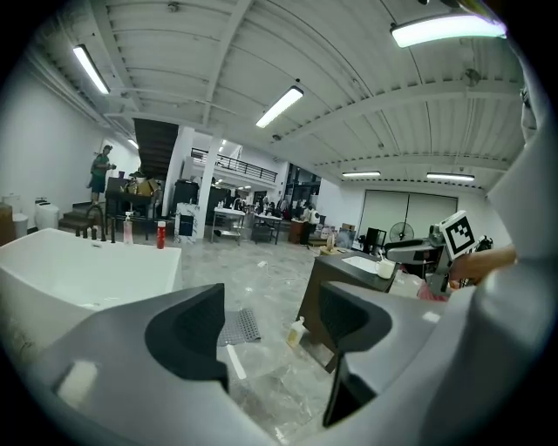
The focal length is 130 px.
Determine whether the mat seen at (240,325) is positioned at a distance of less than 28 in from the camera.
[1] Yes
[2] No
2
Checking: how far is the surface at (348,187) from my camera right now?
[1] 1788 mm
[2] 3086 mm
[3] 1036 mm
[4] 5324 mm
4
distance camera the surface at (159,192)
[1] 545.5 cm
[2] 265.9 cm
2
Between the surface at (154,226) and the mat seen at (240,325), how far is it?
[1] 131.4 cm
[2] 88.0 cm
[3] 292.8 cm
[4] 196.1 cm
3
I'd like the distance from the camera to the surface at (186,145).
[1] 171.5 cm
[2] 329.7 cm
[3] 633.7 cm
2
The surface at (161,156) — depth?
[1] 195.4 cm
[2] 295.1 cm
2
